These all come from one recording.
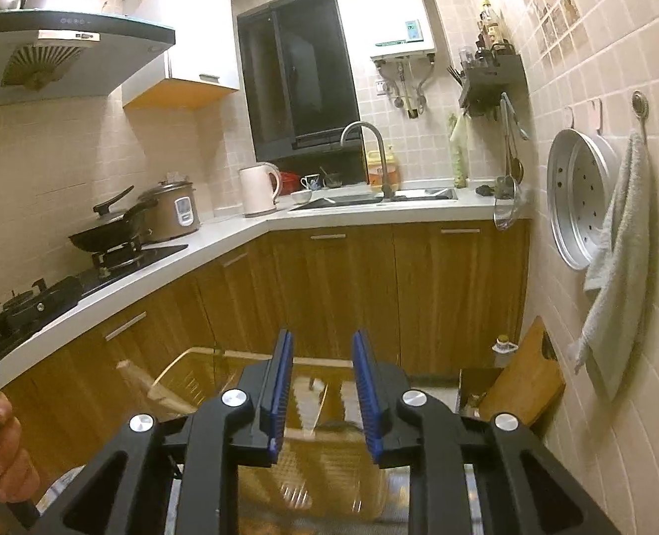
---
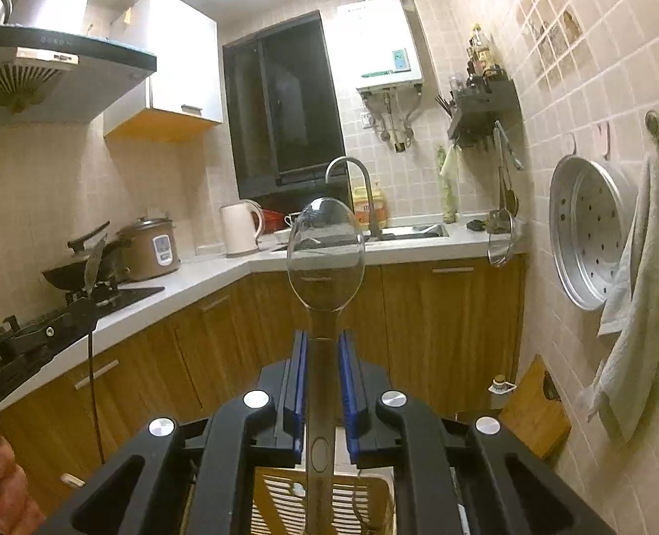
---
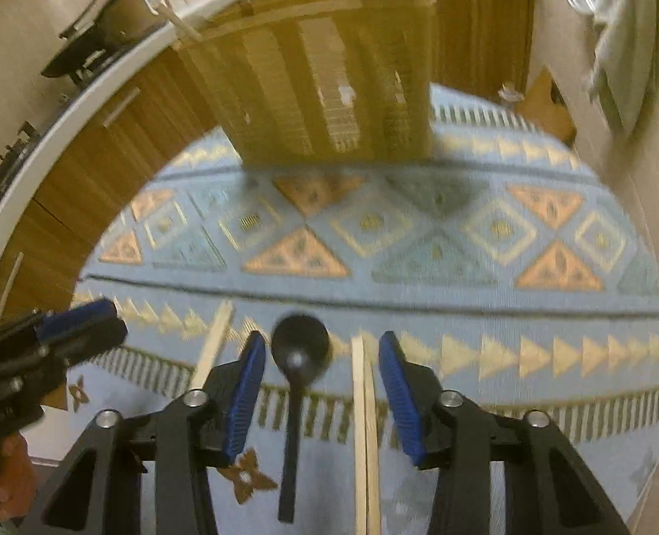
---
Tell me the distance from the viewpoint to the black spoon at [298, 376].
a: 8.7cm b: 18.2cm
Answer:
b
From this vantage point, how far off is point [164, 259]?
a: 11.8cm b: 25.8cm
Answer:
b
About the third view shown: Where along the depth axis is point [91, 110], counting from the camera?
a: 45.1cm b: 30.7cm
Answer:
a
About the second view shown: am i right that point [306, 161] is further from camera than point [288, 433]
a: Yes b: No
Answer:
a
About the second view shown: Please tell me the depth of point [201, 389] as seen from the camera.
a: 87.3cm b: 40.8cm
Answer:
a
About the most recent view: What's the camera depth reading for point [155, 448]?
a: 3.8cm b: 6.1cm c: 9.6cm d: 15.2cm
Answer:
b
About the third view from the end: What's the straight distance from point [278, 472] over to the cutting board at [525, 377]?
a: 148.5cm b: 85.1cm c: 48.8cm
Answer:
b
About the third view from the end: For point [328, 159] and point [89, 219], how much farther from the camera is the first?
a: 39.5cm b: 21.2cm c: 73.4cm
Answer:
c
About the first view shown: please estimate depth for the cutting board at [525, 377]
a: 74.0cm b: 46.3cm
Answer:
a
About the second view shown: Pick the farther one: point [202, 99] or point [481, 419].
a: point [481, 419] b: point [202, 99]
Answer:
b
